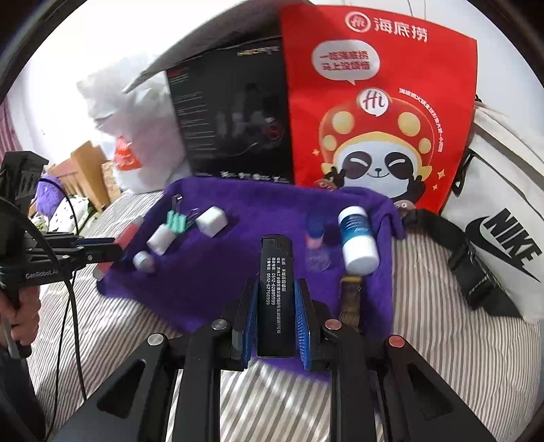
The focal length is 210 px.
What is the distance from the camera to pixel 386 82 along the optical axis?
0.160 meters

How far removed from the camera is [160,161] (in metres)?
0.338

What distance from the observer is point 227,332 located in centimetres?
7.4

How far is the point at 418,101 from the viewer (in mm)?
157

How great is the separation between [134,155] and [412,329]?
473 mm

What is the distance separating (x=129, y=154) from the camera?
288 mm

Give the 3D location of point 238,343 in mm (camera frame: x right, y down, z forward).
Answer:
(-14, 43, 70)

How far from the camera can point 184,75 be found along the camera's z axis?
235mm

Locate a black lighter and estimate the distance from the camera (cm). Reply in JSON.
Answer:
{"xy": [275, 296], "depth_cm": 11.1}

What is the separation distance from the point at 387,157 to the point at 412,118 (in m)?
0.061

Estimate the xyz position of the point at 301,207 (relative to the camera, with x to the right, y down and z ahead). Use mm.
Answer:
(33, -31, 276)

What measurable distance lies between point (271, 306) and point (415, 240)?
0.231m

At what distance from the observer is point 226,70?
218mm

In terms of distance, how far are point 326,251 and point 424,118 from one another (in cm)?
19.8

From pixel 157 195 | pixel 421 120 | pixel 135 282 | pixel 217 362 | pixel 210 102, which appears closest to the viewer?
pixel 217 362

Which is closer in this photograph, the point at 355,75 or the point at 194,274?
the point at 355,75

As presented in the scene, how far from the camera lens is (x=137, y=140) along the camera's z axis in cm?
27.4

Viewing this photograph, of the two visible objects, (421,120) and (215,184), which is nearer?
(421,120)
